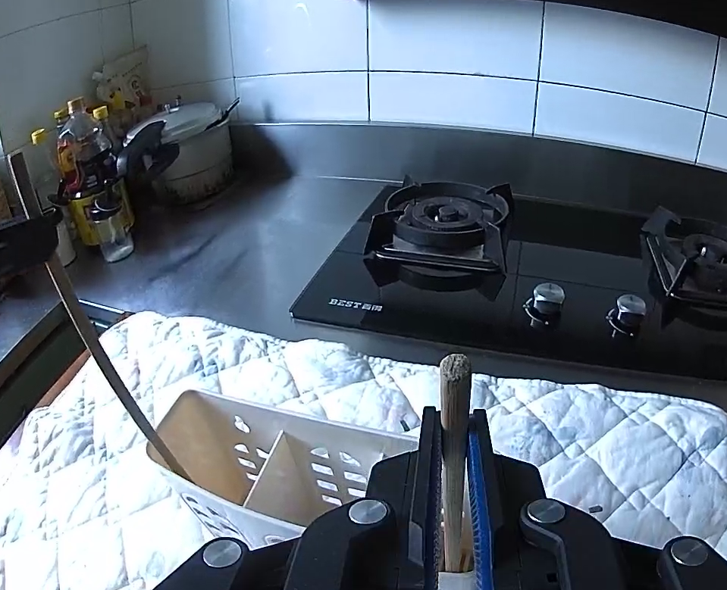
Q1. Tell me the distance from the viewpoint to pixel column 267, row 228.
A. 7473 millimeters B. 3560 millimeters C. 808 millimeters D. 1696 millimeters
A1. C

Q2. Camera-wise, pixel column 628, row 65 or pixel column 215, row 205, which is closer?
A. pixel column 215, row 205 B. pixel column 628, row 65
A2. B

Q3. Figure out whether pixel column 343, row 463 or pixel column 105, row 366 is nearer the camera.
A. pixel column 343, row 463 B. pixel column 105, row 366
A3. B

